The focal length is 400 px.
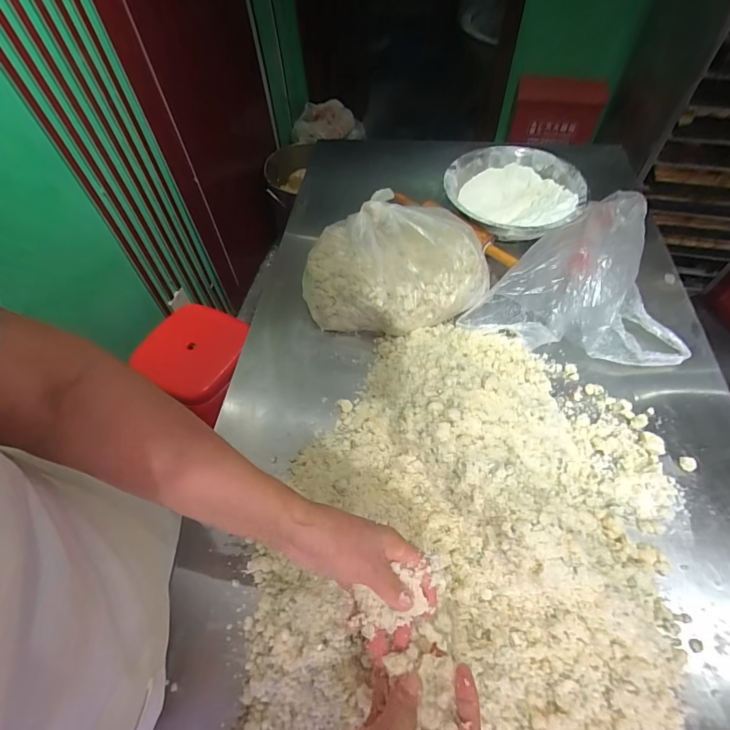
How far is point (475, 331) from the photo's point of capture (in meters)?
0.68

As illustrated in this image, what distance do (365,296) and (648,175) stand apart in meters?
1.27

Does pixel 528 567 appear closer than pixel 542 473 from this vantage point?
Yes

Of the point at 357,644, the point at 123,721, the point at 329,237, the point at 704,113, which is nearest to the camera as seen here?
the point at 123,721

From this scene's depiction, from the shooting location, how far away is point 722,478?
0.56 m

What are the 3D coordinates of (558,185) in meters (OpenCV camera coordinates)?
(0.413, -0.382, 0.855)

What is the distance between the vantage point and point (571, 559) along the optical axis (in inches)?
16.99

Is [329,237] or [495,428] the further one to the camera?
[329,237]

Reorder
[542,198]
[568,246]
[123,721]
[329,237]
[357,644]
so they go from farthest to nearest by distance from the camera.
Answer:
[542,198] > [329,237] > [568,246] > [357,644] > [123,721]

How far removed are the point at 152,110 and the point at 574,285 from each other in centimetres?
118.0

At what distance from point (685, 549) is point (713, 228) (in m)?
1.47

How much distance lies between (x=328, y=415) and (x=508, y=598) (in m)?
0.34

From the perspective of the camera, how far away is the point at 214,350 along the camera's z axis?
3.747 feet

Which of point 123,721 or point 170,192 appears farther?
point 170,192

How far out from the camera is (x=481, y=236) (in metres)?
0.78

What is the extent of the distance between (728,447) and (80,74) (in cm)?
144.4

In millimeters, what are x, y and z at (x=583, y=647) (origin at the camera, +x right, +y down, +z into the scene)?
(230, 298, 423)

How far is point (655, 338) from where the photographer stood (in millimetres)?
689

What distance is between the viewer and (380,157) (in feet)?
3.96

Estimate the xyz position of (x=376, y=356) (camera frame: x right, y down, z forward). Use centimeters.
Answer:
(2.0, -1.4, 69.0)

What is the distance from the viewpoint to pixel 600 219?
2.527 feet

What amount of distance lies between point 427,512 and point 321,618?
0.593 feet

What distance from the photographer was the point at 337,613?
42.1cm
